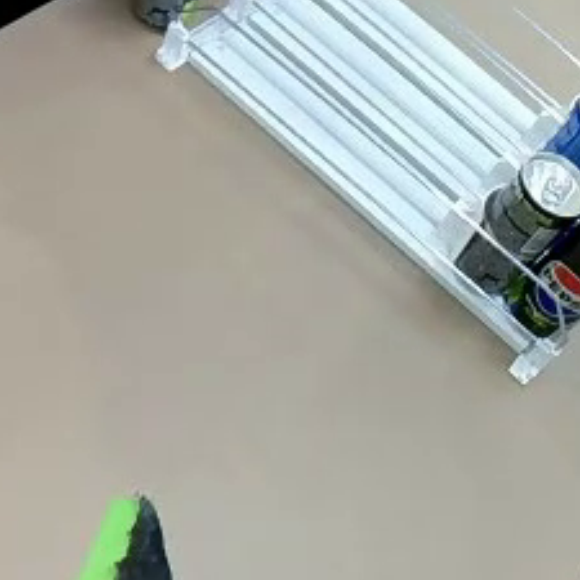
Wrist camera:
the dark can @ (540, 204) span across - 5 centimeters.
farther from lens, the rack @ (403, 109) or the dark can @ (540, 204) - The rack.
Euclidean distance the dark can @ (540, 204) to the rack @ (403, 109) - 20 centimeters.
